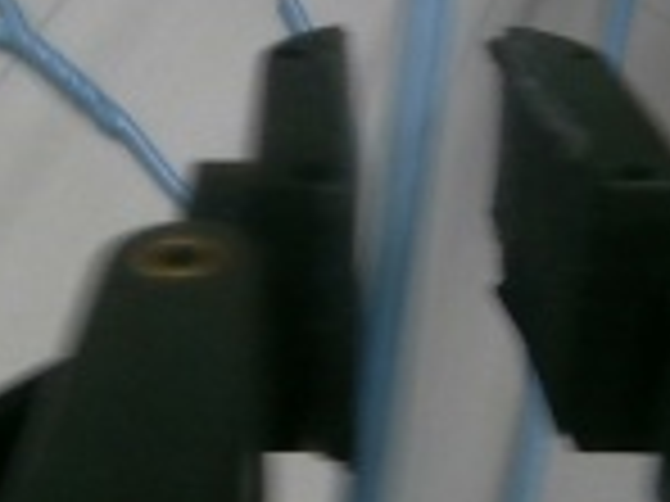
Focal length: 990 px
Question: Work out how far point [441, 146] is from point [151, 305]. (in cm) No need to be exact.
Answer: roughly 17 cm

Question: Work out how far point [563, 178] is from the camera's viewpoint. (in cm) No need to be exact.
Answer: roughly 9 cm

Question: Could you check if point [151, 305] is closer to the camera than 11 cm?
Answer: yes

Question: Report the depth value at point [183, 260]. (in cm) No need to be exact.
Answer: roughly 8 cm

